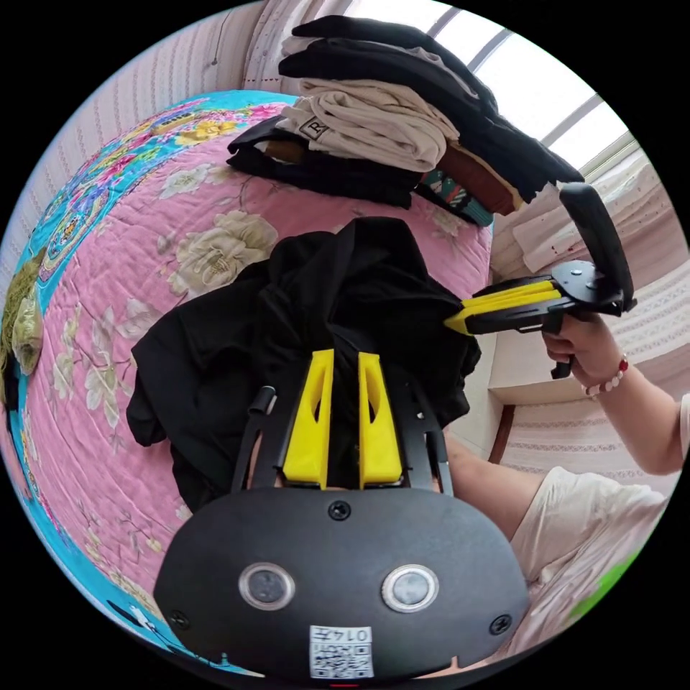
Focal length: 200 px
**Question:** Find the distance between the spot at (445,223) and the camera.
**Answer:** Estimated at 37.5 centimetres.

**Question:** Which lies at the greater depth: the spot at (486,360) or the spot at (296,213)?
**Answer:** The spot at (486,360), by depth.

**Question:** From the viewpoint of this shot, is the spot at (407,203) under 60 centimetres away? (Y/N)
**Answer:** Y

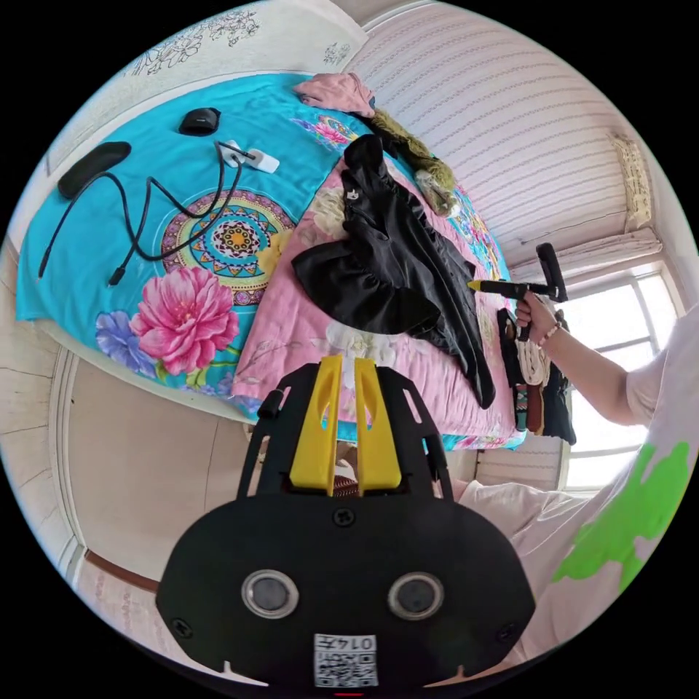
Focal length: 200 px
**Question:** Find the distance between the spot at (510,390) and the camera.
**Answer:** Estimated at 81.6 centimetres.

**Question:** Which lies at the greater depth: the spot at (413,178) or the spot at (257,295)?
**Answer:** The spot at (413,178), by depth.

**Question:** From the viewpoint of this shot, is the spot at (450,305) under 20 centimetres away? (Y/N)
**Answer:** N

